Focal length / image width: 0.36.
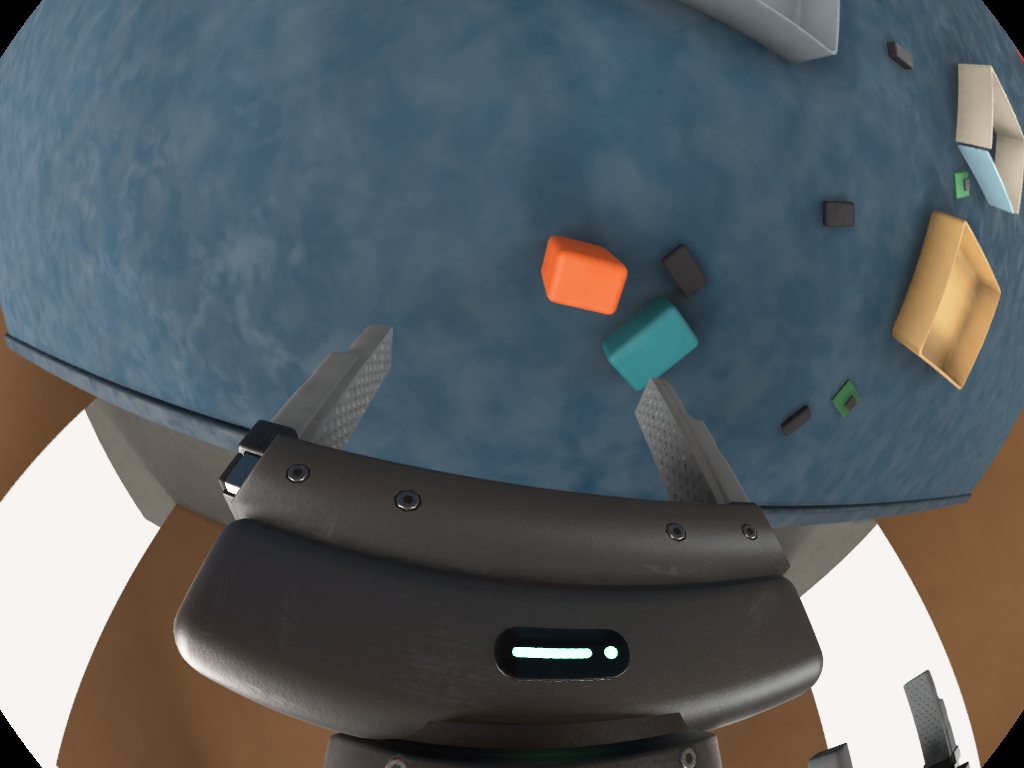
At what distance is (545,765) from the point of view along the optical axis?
2.1 cm

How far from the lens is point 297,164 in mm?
194

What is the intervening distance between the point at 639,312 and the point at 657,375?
1.84 inches

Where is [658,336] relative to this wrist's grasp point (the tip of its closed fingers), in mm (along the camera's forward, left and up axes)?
(78, -94, 27)

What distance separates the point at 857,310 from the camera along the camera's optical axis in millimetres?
238

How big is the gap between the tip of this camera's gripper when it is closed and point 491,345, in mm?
121

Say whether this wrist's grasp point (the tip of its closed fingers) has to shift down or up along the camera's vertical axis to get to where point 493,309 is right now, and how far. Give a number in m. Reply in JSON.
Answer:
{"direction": "up", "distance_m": 0.047}

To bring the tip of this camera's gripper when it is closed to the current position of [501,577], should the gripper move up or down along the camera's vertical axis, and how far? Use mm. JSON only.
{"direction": "down", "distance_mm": 35}

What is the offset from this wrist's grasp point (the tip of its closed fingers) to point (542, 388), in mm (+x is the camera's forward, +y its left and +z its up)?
(136, -20, -9)

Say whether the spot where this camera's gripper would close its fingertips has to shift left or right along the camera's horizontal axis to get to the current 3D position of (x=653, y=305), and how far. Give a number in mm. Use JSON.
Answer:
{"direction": "right", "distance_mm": 95}

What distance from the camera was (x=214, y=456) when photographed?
1.434 metres

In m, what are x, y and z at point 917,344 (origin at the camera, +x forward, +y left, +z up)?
(0.205, -0.414, 0.040)

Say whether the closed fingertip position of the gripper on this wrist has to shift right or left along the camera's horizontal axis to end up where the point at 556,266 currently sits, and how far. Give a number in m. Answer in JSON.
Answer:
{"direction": "right", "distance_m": 0.019}

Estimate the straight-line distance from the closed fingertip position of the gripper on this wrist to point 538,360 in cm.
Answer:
12.5

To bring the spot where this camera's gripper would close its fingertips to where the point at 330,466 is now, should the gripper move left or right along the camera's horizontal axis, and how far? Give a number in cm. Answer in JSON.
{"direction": "left", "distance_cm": 3.7}

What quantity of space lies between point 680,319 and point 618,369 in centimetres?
5.5

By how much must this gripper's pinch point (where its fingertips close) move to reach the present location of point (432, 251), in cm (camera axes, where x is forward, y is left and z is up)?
(8.0, 5.8, 8.4)

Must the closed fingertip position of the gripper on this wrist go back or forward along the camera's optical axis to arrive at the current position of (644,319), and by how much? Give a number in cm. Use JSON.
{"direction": "forward", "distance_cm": 8.4}

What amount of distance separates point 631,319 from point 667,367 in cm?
4.3

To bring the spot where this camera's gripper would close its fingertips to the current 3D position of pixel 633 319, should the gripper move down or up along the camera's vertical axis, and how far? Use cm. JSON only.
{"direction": "up", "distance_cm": 4.1}
